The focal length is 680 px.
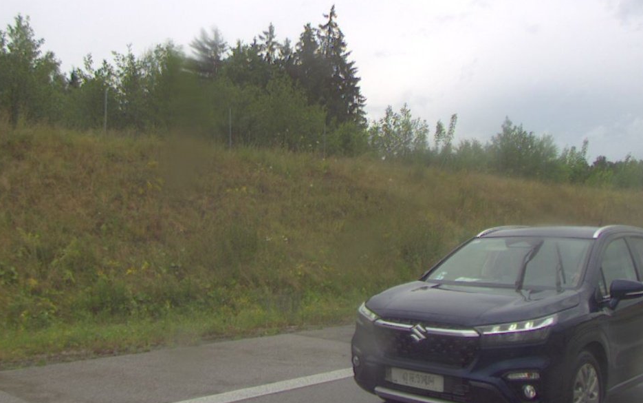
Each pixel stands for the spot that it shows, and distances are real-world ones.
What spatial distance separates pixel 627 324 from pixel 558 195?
1376 inches

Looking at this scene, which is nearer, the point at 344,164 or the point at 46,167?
the point at 46,167

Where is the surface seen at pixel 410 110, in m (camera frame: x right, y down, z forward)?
(4.50, -4.59, 37.33)

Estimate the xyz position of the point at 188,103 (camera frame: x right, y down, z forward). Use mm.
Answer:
(-4936, -3492, 24971)

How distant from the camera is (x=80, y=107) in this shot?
22.8 m

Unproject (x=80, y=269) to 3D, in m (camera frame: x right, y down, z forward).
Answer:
(-4.85, 1.29, 13.15)

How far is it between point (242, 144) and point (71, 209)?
9.30 m

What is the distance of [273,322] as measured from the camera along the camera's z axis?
11.1m

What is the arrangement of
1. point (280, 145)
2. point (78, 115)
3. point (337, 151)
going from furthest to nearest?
point (337, 151) > point (280, 145) > point (78, 115)

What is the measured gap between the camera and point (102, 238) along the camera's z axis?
14.5 meters

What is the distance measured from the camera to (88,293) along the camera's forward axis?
1240 cm

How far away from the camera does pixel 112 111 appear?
2327cm

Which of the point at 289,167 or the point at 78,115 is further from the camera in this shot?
the point at 289,167

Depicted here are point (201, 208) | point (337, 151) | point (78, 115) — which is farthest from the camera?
point (337, 151)

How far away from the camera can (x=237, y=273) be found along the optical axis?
15.7m

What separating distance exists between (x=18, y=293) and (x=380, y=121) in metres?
26.0

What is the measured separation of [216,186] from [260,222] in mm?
1729

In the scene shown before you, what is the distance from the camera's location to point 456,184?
104 feet

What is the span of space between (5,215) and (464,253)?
33.0 feet

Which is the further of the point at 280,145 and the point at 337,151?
the point at 337,151

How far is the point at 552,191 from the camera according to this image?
39.8 metres

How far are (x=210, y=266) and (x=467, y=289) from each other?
34.4ft

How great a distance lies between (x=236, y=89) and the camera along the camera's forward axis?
84.1ft
